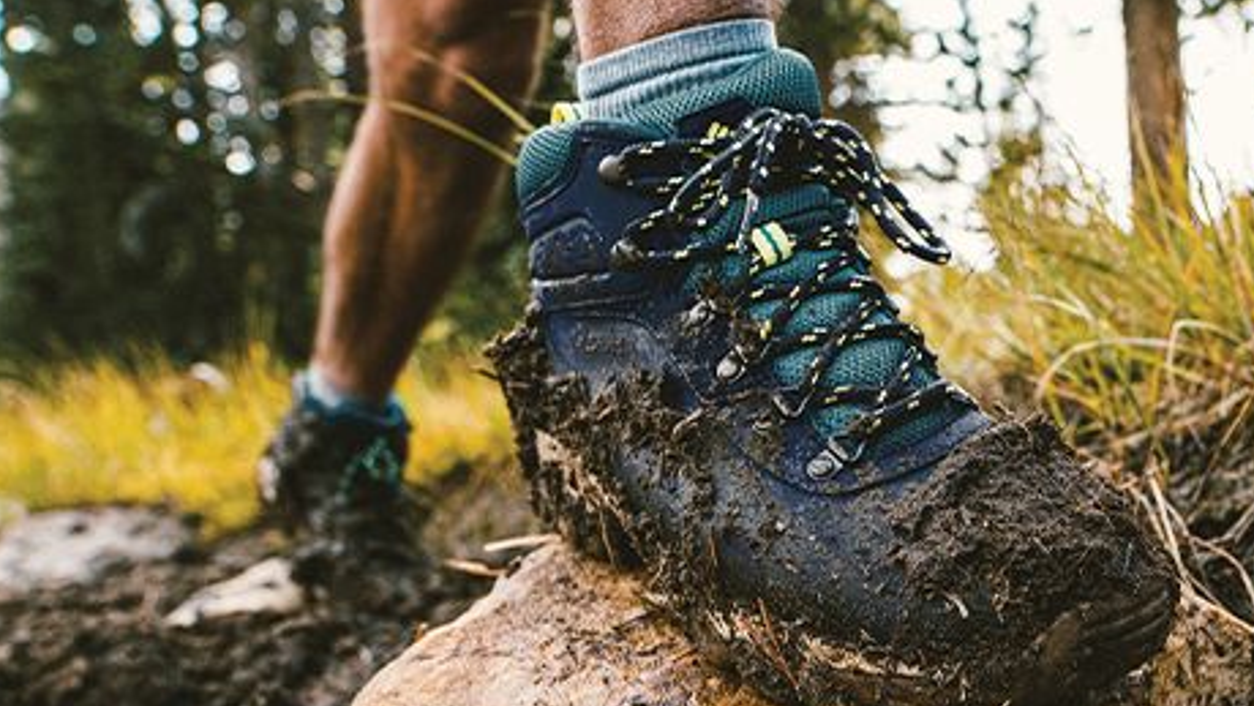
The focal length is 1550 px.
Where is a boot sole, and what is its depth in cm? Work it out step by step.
Location: (794, 644)
Edges: (532, 492), (1116, 682)
Size in the image = √((1116 − 532)² + (682 − 492)²) = 614 px
Actual size ≈ 21.8 cm
Distance = focal length × actual size / size in the image = 1550 × 21.8 / 614 = 55.0 cm
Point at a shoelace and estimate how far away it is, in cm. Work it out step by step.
Location: (772, 243)
Edges: (693, 140), (917, 415)
Size in the image = √((917 − 693)² + (415 − 140)²) = 355 px
Actual size ≈ 13.5 cm
Distance = focal length × actual size / size in the image = 1550 × 13.5 / 355 = 58.9 cm
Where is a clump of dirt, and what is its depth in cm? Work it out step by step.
Location: (1026, 524)
Edges: (898, 505), (1165, 554)
Size in the image = √((1165 − 898)² + (554 − 505)²) = 271 px
Actual size ≈ 9.3 cm
Distance = focal length × actual size / size in the image = 1550 × 9.3 / 271 = 53.2 cm
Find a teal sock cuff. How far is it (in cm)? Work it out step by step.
Location: (669, 66)
Edges: (579, 96), (772, 31)
Size in the image = √((772 − 579)² + (96 − 31)²) = 204 px
Actual size ≈ 7.9 cm
Distance = focal length × actual size / size in the image = 1550 × 7.9 / 204 = 60.0 cm
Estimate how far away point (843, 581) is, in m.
0.541
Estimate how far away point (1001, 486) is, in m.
0.541
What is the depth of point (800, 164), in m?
0.600
